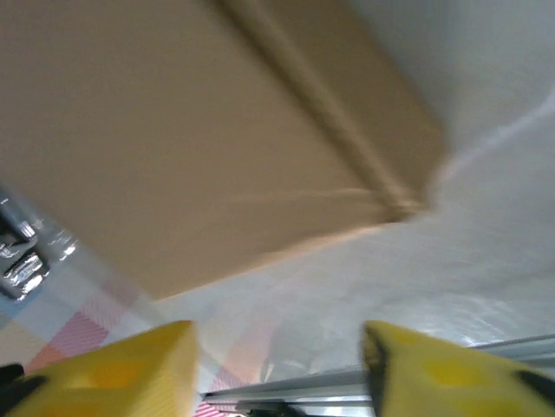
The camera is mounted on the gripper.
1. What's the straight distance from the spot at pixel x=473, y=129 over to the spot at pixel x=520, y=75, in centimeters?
1.8 cm
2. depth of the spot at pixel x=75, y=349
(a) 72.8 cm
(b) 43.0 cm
a
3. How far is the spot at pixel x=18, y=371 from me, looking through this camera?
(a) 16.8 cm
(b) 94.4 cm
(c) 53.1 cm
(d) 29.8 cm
d
